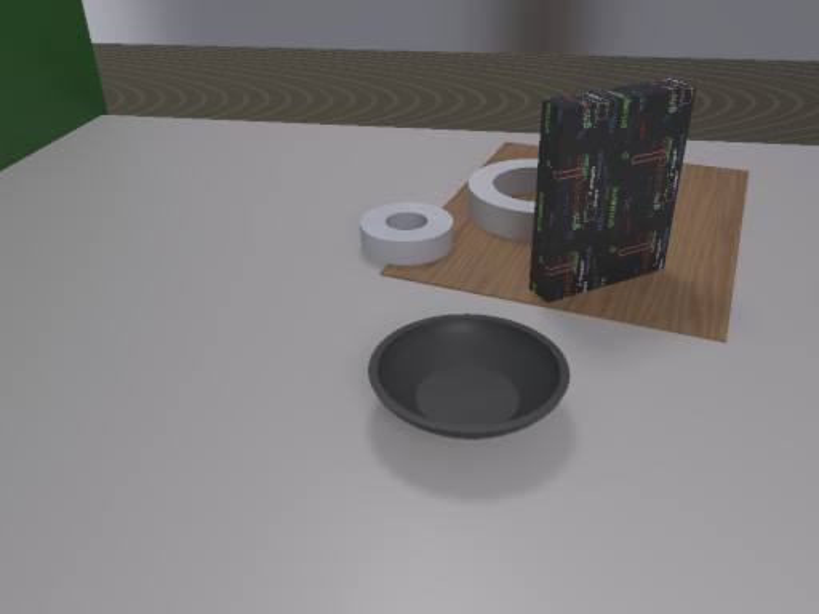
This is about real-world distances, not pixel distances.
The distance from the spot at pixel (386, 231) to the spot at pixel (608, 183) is 0.164 m.
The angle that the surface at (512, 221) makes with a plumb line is 0 deg.
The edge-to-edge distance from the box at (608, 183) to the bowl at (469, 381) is 0.066 m.
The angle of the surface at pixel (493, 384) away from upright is 90 deg.
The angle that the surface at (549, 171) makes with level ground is 90 deg.
